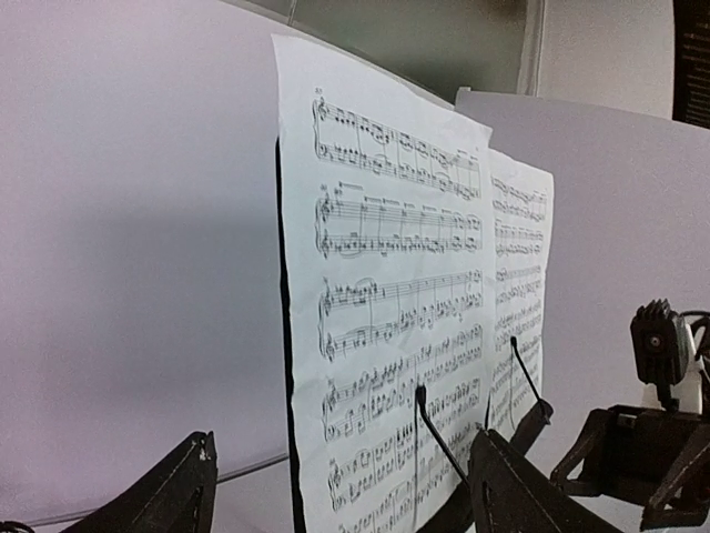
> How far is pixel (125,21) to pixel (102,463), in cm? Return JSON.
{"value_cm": 73.3}
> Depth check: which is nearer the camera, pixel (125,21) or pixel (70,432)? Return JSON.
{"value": "pixel (125,21)"}
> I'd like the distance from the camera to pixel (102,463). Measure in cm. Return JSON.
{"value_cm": 52.9}
